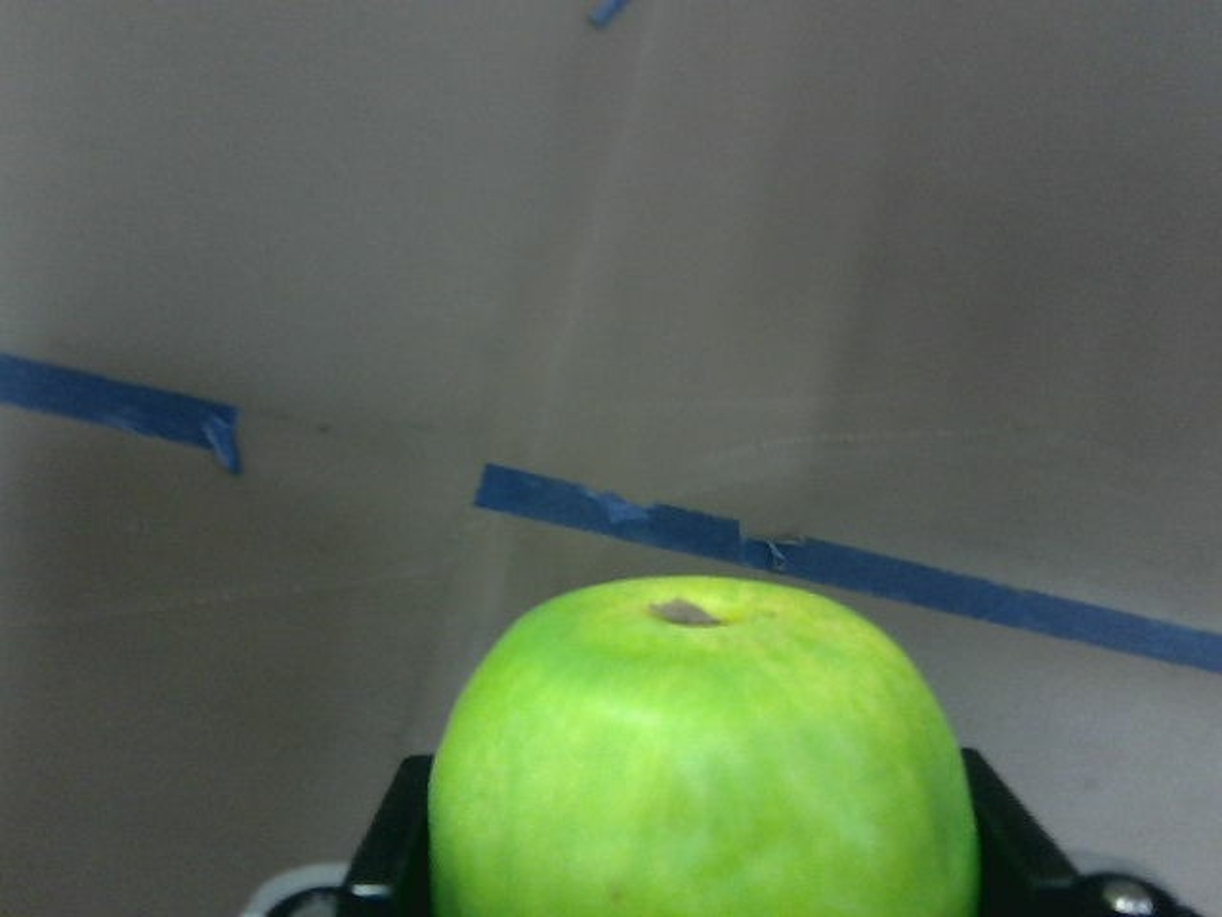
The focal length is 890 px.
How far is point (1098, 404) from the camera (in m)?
0.209
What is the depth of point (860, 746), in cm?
13.0
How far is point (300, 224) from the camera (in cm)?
17.9
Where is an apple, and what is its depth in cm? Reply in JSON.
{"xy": [669, 746], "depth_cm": 12.6}
